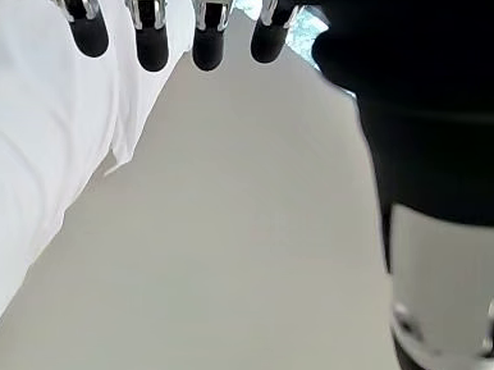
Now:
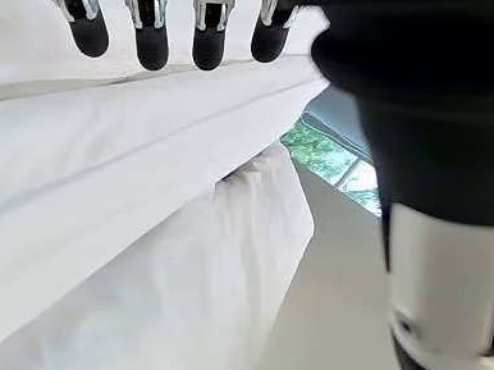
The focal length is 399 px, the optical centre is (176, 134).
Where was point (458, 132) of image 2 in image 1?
on the gripper
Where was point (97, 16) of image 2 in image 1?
on the gripper
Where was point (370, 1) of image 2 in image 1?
on the gripper
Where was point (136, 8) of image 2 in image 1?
on the gripper
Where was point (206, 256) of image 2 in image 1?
hidden
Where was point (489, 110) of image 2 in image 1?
on the gripper
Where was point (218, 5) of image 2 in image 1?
on the gripper
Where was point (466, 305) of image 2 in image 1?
on the gripper
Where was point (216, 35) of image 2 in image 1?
on the gripper
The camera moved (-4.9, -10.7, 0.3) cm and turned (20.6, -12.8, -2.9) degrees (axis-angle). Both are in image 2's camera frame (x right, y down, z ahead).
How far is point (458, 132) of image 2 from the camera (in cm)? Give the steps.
In image 1: it moves with the camera, so can't triangulate
Depth: about 5.9 cm
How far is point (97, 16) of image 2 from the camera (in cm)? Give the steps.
In image 1: it moves with the camera, so can't triangulate
Depth: about 14.3 cm
